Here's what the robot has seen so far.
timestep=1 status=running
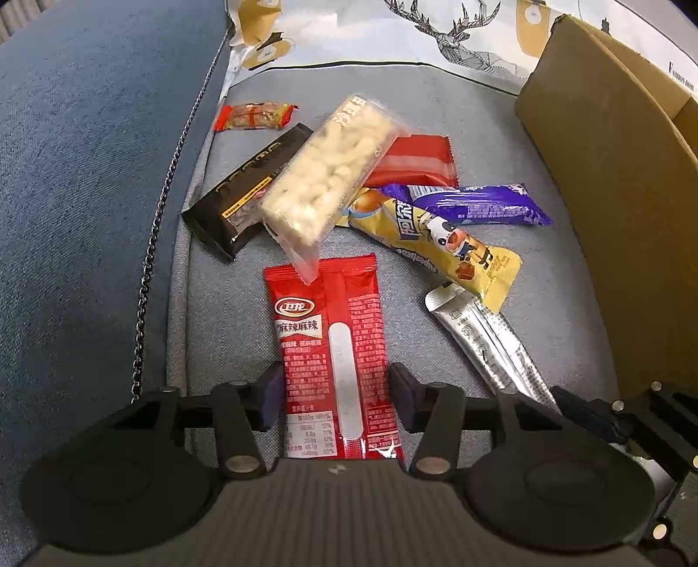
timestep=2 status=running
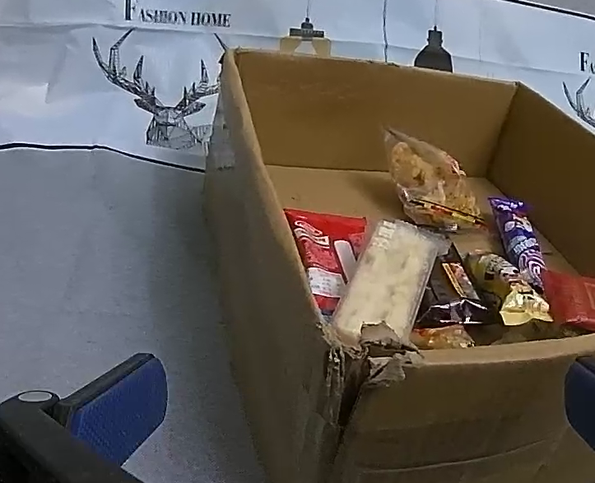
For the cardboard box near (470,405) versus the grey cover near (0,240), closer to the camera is the cardboard box.
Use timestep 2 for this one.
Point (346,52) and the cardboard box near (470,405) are 572mm apart.
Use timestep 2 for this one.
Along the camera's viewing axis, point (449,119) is 545mm out.
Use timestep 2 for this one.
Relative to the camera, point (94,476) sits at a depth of 74mm.
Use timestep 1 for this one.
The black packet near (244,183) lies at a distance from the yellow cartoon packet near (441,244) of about 127mm.
